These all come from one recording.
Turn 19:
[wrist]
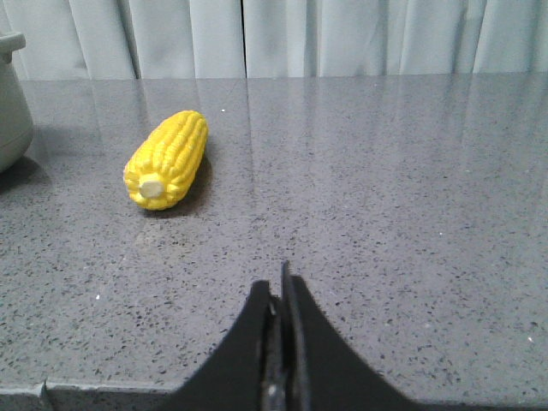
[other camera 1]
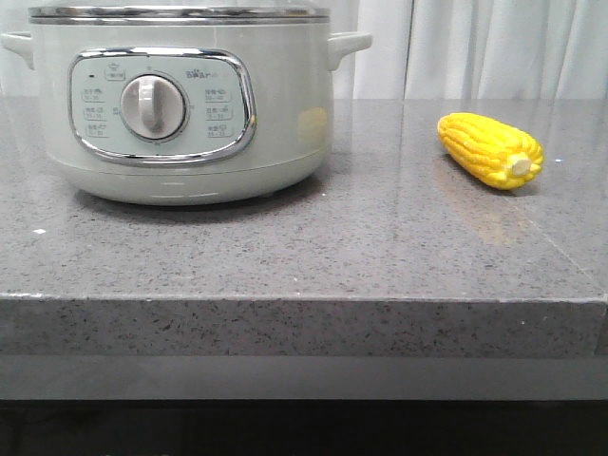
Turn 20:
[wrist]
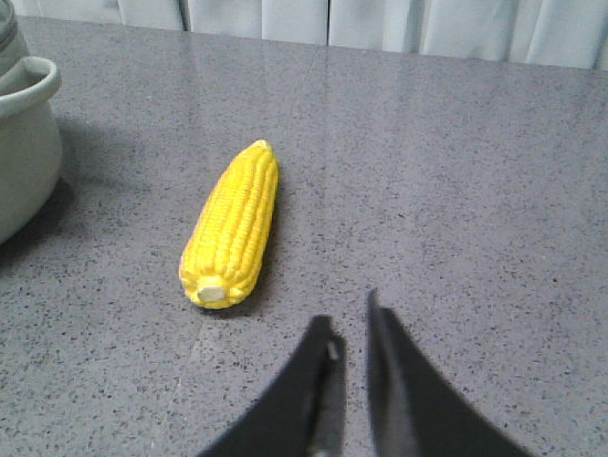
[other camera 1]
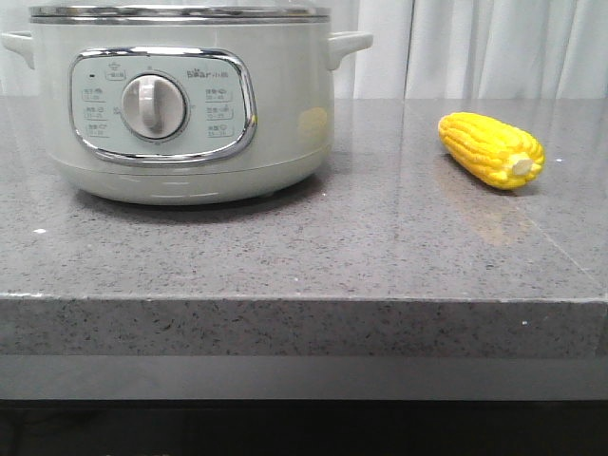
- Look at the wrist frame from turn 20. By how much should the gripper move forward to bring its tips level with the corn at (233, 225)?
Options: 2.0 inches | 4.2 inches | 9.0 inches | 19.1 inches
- 9.0 inches
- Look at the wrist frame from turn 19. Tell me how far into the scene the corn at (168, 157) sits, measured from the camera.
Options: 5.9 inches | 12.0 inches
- 12.0 inches
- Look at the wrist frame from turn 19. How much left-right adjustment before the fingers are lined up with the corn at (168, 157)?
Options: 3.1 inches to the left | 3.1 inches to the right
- 3.1 inches to the left
